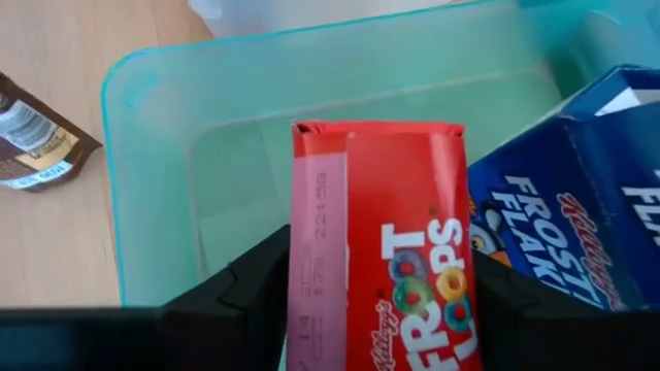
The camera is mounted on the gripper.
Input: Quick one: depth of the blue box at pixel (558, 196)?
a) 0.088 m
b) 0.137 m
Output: a
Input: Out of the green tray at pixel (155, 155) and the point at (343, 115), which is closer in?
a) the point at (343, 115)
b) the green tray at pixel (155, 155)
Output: b
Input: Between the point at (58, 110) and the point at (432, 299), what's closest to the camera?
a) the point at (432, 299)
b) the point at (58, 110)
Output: a
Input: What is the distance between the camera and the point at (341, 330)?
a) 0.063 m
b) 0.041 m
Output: a
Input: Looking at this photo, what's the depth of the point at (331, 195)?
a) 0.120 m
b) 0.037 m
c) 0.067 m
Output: c
